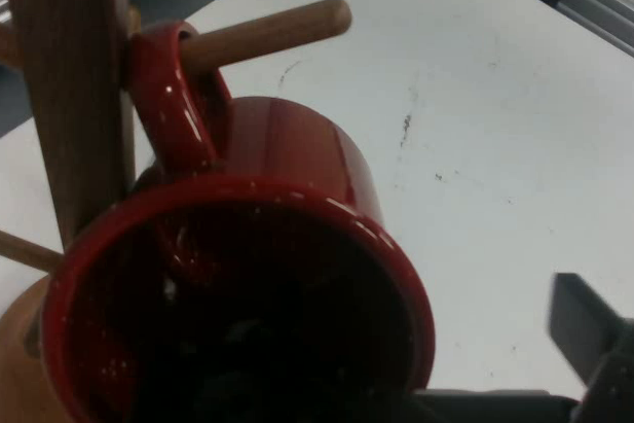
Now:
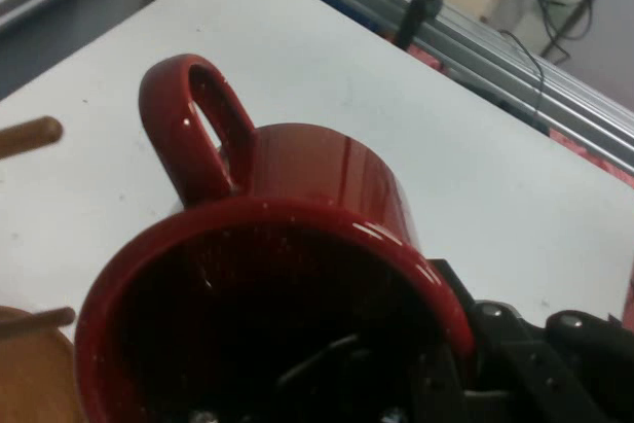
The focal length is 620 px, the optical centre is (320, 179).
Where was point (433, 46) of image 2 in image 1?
[577, 12]
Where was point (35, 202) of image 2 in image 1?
hidden
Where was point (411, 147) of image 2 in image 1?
[569, 116]
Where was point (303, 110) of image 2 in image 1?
[448, 71]
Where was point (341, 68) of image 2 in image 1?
[487, 28]
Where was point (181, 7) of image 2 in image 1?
out of view
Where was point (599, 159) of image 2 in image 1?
out of view
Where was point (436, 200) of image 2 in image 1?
[600, 176]
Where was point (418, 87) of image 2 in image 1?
[574, 52]
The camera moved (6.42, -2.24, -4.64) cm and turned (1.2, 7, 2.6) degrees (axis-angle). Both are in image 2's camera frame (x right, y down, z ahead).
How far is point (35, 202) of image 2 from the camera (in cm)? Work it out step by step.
In image 1: hidden, so can't triangulate
Estimated depth ≈ 52.2 cm
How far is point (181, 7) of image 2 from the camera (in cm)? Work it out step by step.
In image 1: out of view, so can't triangulate
Estimated depth ≈ 72.7 cm
